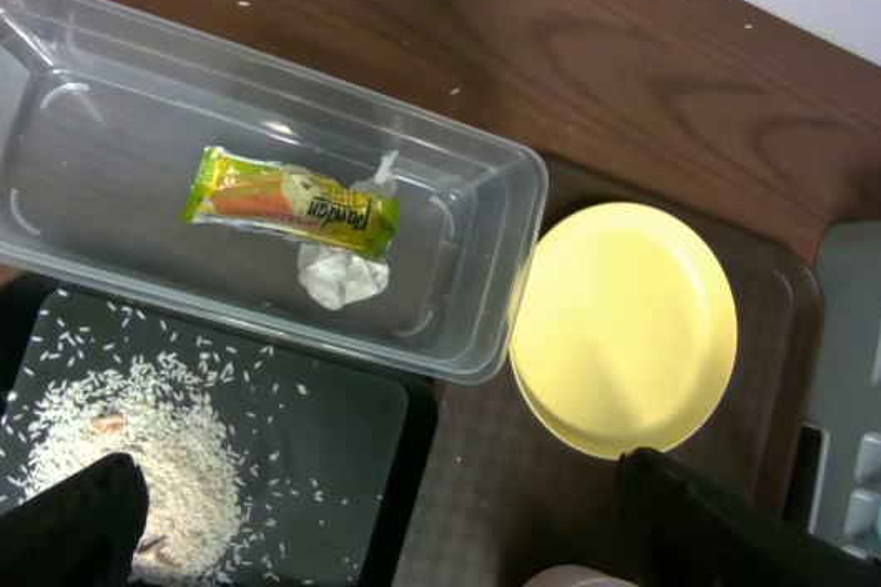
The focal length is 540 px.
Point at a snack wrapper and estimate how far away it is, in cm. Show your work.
Location: (270, 197)
Opposite edges: (194, 182), (396, 224)
Size in pixels = sqrt((396 - 194)^2 + (224 - 182)^2) = 206 px
Actual size ≈ 13.5 cm
Distance = focal length * actual size / size in pixels = 540 * 13.5 / 206 = 35.4 cm
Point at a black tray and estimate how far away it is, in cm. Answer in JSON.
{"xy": [348, 434], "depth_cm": 37.5}
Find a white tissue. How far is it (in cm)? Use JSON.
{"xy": [341, 278], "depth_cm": 34.2}
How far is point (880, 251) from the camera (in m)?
0.414
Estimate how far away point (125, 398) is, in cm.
35.0
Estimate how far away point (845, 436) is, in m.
0.397
